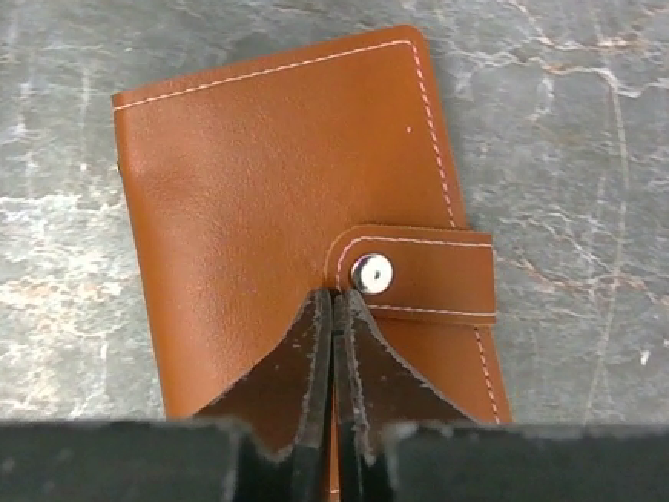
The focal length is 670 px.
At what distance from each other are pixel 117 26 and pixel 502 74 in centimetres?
9.8

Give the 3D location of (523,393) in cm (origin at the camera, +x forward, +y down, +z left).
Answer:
(17.3, 3.7, -4.9)

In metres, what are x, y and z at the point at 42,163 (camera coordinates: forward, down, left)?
(0.166, -0.022, 0.073)

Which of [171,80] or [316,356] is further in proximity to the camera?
[171,80]

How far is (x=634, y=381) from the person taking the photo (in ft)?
0.570

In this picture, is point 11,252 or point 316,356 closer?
point 316,356

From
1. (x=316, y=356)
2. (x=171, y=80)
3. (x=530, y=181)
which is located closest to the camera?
(x=316, y=356)

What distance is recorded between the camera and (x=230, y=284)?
153 millimetres

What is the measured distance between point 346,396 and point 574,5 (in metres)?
0.129

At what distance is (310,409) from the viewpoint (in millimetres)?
83

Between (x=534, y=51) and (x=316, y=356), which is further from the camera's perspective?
(x=534, y=51)

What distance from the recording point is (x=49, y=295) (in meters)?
0.168

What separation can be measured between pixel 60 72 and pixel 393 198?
90 millimetres

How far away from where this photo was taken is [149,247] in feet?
0.509

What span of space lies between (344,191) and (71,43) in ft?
0.261

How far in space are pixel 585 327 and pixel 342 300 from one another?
0.242 feet

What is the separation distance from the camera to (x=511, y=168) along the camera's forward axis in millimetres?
169

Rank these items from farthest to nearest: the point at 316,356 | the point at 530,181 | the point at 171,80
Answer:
the point at 530,181
the point at 171,80
the point at 316,356

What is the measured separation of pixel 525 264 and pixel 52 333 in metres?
0.122

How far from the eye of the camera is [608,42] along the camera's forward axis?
16.8 cm

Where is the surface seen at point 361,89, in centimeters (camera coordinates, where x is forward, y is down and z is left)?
(15.2, -3.7, -0.6)

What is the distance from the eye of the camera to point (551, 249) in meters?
0.171

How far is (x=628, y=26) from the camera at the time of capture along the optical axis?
16.8 cm
